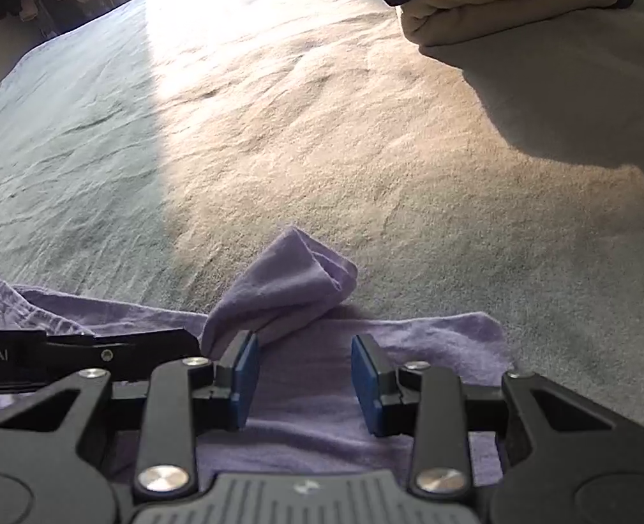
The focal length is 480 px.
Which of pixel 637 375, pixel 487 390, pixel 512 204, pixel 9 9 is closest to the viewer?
pixel 487 390

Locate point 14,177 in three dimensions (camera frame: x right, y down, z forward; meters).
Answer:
(-0.413, -0.108, 0.535)

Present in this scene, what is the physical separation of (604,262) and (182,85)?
45.2cm

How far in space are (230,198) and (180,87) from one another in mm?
261

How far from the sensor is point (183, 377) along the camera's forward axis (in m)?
0.092

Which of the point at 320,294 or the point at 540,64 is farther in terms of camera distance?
the point at 540,64

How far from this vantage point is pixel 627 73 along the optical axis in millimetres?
220

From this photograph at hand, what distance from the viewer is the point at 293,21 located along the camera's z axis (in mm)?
478

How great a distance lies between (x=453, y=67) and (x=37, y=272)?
345 mm

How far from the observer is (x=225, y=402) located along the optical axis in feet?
0.316

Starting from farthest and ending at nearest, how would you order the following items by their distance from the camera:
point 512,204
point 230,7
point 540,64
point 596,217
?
point 230,7 > point 540,64 > point 512,204 > point 596,217

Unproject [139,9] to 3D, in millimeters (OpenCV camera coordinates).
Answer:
(-521, -718, 1150)

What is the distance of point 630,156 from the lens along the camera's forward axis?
7.23 inches

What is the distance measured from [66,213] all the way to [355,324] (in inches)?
12.41

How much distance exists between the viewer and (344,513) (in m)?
0.051

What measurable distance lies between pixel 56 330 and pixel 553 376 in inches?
10.43

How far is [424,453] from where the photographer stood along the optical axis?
6.5cm

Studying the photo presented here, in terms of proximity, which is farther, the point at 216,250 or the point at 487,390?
the point at 216,250

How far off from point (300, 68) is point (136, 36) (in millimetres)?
645

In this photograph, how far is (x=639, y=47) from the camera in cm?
23.0

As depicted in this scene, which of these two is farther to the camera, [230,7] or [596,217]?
[230,7]

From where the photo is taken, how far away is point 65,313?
0.267 m

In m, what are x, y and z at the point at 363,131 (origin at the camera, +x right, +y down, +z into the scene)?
(0.026, -0.079, 0.283)
